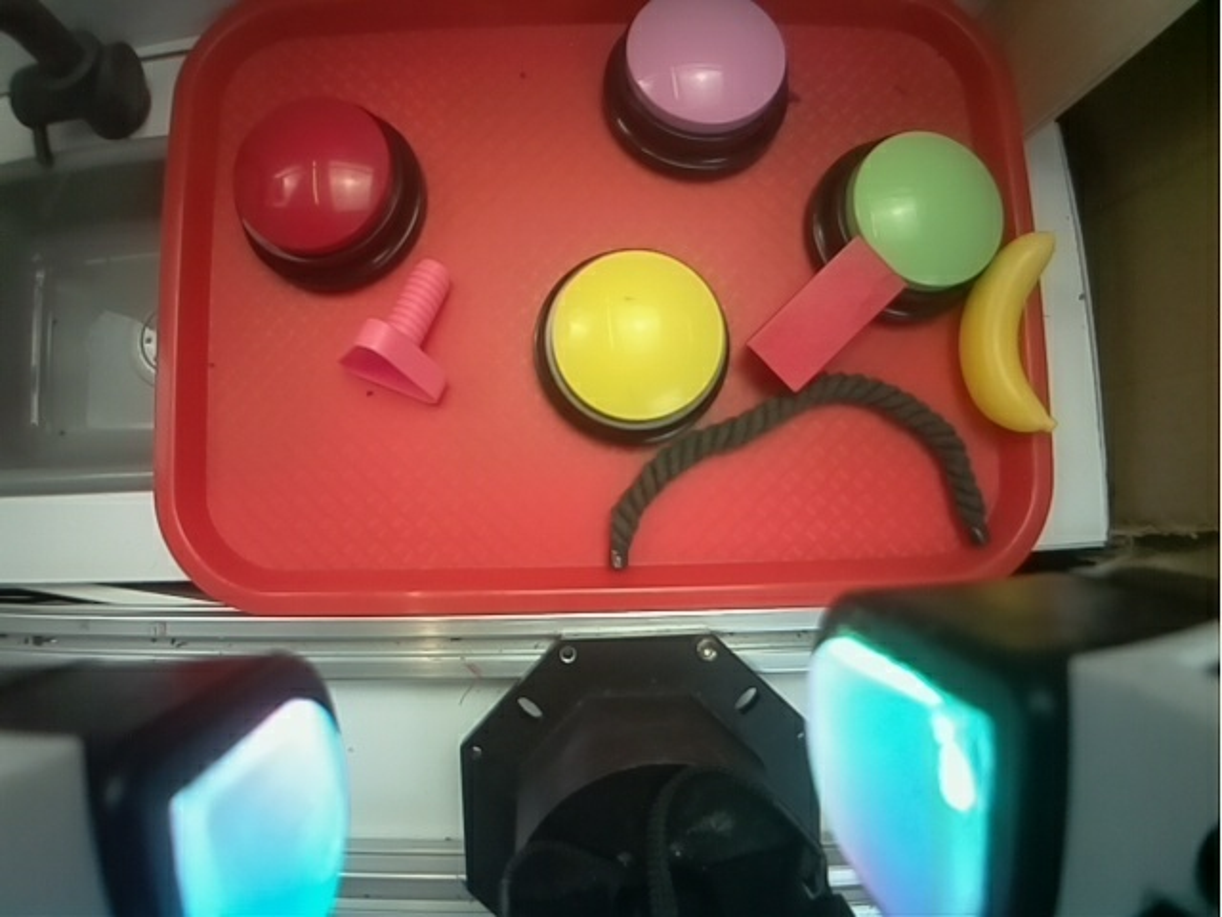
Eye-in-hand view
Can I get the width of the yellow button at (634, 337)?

approximately 8.1cm

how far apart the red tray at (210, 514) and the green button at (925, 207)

approximately 35.8cm

